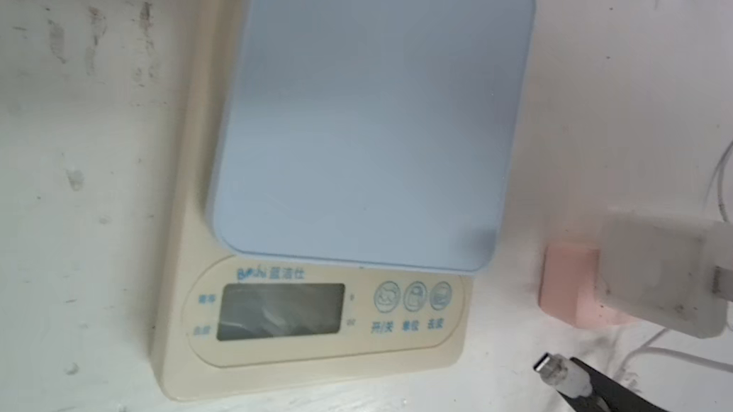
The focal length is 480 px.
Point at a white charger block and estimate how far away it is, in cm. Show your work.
Position in the image: (666, 252)
Opposite edges: (657, 323), (672, 215)
Size in pixels = √((672 − 657)² + (323 − 215)²) = 109 px
Actual size ≈ 5.2 cm
Distance from the camera = focal length × actual size ÷ size in pixels = 480 × 5.2 ÷ 109 = 22.9 cm
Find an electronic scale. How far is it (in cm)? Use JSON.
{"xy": [269, 318], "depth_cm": 17.1}
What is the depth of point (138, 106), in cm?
15.6
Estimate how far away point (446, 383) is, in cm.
25.2
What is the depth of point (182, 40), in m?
0.161
